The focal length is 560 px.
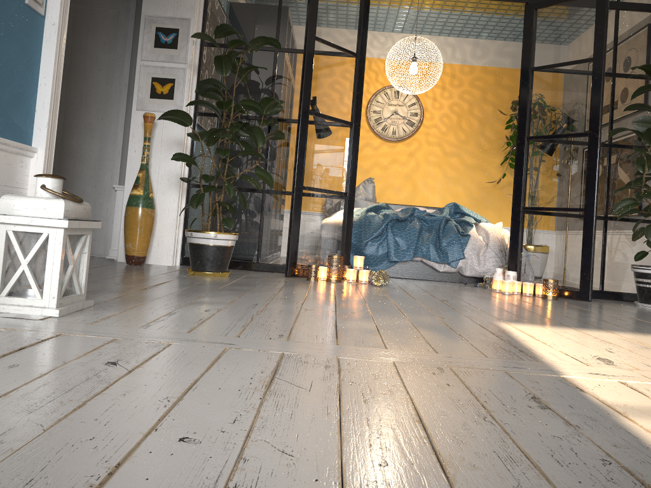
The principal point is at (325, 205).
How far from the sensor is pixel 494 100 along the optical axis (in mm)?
7168

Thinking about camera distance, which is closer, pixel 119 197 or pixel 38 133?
pixel 38 133

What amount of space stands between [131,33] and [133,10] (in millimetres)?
195

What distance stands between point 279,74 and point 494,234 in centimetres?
230

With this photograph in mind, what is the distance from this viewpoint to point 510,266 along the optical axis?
174 inches

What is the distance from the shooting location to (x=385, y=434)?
1.00m

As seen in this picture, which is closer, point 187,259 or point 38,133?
point 38,133

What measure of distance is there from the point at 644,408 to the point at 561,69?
349 centimetres

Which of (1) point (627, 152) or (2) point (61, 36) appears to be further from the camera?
(1) point (627, 152)

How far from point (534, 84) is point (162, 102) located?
291 cm

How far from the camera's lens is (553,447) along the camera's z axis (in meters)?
1.01

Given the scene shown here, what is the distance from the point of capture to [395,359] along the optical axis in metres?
1.62

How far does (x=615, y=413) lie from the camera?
1.25 meters

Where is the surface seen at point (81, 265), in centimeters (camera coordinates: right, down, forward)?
(-91, 23, 210)

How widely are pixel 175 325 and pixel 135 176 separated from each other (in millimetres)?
2715

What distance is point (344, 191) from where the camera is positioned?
439 centimetres

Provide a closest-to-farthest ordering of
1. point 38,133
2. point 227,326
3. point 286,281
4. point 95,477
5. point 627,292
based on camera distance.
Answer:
point 95,477 → point 227,326 → point 38,133 → point 286,281 → point 627,292

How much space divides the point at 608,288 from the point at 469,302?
66.7 inches

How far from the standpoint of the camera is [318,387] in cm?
127

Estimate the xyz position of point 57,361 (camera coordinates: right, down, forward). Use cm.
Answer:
(-63, 37, 132)

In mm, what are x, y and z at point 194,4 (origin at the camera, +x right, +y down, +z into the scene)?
(-1028, -1578, 4403)

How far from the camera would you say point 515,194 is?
4.45m

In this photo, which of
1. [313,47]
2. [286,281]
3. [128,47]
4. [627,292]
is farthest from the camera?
[128,47]
